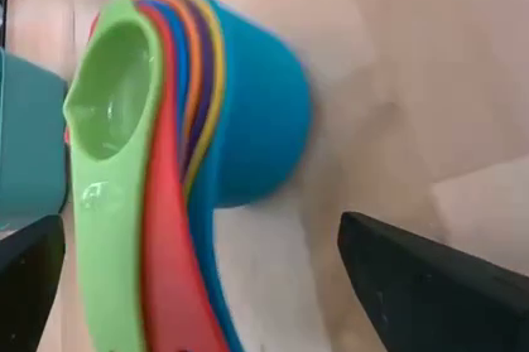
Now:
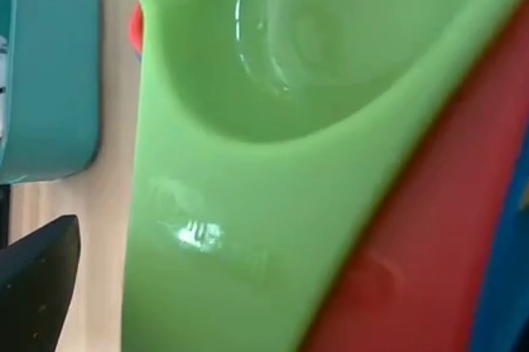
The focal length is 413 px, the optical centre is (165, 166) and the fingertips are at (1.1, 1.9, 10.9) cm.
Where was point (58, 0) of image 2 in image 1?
[34, 93]
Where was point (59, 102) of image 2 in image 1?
[36, 165]
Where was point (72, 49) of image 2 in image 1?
[45, 127]
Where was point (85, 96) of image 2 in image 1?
[55, 160]
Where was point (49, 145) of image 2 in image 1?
[29, 197]
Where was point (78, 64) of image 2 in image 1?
[50, 137]
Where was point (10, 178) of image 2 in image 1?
out of view
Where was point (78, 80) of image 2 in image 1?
[50, 148]
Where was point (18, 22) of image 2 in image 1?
[5, 108]
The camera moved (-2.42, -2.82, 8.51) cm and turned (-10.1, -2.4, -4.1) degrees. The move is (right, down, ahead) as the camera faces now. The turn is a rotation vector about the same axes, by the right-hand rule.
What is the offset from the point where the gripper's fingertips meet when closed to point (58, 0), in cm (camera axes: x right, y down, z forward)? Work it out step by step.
Same point in image 1: (34, 93)
Lens distortion: small
Without the rotation = (34, 93) rotated by (10.1, 2.4, 4.1) degrees = (55, 7)
Shift in y = 7 - 0 = 7 px, too small to triangulate
Depth: about 23.7 cm
Right of the camera = (x - centre x) * depth / focal length = (58 - 165) * 23.7 / 413 = -6.1 cm
Down from the camera = (y - centre y) * depth / focal length = (0 - 166) * 23.7 / 413 = -9.5 cm
From the fingertips = (right, down, depth) - fingertips = (-6.1, -9.5, 23.7) - (1.1, 1.9, 10.9) = (-7.2, -11.4, 12.8) cm
Between the fingers? no
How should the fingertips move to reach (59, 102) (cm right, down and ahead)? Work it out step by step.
Same point in image 1: (36, 165)
Lens distortion: small
Without the rotation = (36, 165) rotated by (10.1, 2.4, 4.1) degrees = (56, 83)
Shift in y = 83 - 102 = -19 px
Pixels from centre = 83 - 166 = -83 px
Depth = (focal length * move down - pixels from centre * move ahead) / shift = (413 * (-2.82) - (-83) * 8.51) / (-19) = (-1164.66 - (-706.33)) / (-19) = -458.33 / (-19) = 24.1 cm
Right of the camera = (x - centre x) * depth / focal length = (59 - 165) * 24.1 / 413 = -6.2 cm
Down from the camera = (y - centre y) * depth / focal length = (102 - 166) * 24.1 / 413 = -3.7 cm
From the fingertips = (right, down, depth) - fingertips = (-6.2, -3.7, 24.1) - (1.1, 1.9, 10.9) = (-7.3, -5.6, 13.2) cm
Between the fingers? no
